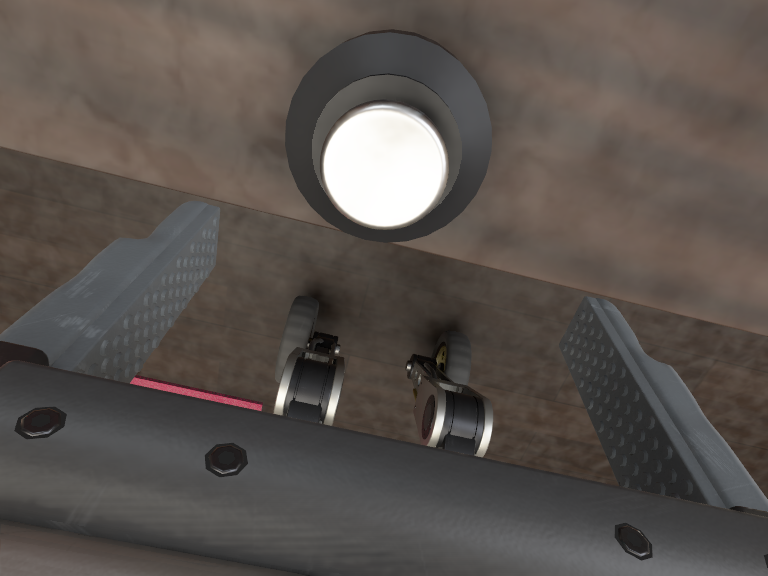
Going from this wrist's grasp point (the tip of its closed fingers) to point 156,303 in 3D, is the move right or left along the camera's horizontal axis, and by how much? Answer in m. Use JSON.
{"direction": "left", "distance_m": 0.055}

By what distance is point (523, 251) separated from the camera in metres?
0.329

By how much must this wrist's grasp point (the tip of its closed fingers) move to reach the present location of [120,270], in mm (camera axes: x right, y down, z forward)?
(-60, -1, -49)

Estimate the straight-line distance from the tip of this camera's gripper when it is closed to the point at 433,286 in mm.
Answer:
1045

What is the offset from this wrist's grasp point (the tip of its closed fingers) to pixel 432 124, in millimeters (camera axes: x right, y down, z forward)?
(16, -69, 67)

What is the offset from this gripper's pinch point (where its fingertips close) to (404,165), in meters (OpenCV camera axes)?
(0.004, -0.053, 0.073)

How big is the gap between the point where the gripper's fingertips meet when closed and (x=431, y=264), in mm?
1017

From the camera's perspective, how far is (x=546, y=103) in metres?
0.283

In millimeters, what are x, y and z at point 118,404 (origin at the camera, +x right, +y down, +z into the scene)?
(-32, 14, 60)

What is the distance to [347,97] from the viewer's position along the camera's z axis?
0.239m

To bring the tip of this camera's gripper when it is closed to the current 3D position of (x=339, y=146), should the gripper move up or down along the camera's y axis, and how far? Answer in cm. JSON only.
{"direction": "up", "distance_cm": 6.1}

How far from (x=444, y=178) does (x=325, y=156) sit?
55 millimetres

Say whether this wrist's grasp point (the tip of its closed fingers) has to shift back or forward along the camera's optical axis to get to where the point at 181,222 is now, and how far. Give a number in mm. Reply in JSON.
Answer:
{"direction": "back", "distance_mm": 25}

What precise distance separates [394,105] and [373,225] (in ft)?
0.184

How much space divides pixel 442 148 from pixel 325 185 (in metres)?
0.056

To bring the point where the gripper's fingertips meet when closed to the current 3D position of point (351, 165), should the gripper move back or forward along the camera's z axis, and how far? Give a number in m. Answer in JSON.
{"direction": "forward", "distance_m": 0.074}

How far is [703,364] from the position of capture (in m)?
1.266

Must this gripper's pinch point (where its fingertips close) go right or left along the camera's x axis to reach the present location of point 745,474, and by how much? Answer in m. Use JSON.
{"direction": "right", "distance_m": 0.066}

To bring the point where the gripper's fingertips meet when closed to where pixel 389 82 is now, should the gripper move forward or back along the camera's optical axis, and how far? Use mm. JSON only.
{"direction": "forward", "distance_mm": 82}

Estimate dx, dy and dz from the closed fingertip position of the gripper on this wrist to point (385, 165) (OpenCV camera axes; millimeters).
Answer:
(-4, -53, 74)
